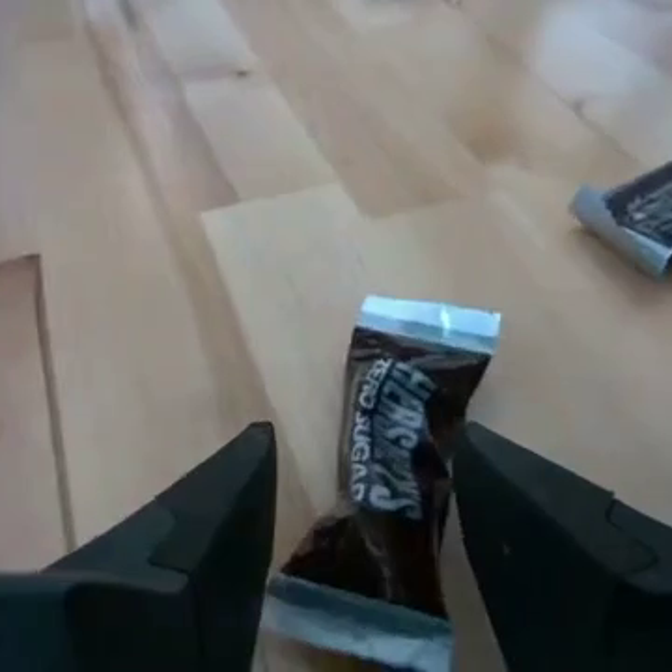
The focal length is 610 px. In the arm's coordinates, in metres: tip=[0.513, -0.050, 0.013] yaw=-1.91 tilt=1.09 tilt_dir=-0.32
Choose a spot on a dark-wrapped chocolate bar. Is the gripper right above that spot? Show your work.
Dark-wrapped chocolate bar: at (398, 445)
Spot straight below the gripper: (367, 447)
Gap right in the picture ~ 0.005 m
Gap up in the picture ~ 0.000 m
Picture right, in the arm's axes = (cos(yaw), sin(yaw)) = (cos(-1.91), sin(-1.91)) = (-0.333, -0.943)
Picture up, in the arm's axes = (-sin(yaw), cos(yaw)) = (0.943, -0.333)
Move = gap right * picture right + gap up * picture up = 0.005 * (-0.333, -0.943) + 0.000 * (0.943, -0.333) = (-0.002, -0.005) m
Goal = tip + move = (0.513, -0.050) + (-0.002, -0.005) = (0.511, -0.055) m
Distance to move = sqrt((-0.002)**2 + (-0.005)**2) = 0.005 m
Lined up (within 0.02 m)? 0.005 < 0.02, so yes
